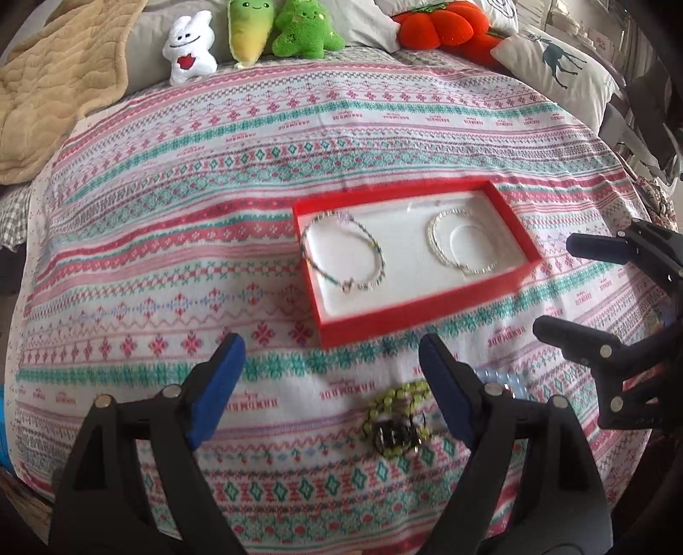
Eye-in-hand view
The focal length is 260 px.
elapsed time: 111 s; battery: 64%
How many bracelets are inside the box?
Two bracelets
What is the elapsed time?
The elapsed time is 111 s.
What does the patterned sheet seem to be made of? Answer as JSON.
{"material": "fabric"}
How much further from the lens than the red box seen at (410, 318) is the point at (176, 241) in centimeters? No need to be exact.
4 cm
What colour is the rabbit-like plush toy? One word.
White
